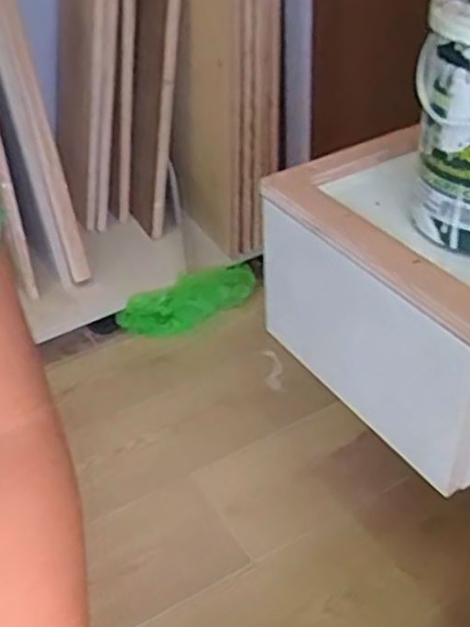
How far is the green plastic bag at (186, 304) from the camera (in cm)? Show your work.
Endpoints: (119, 328), (254, 270)
Physical span ≈ 31.4 cm
Apparent span = √((254 - 119)² + (328 - 270)²) = 147 px
Focal length ≈ 700 px
Depth = focal length · physical span / apparent span = 700 · 31.4 / 147 = 149.5 cm
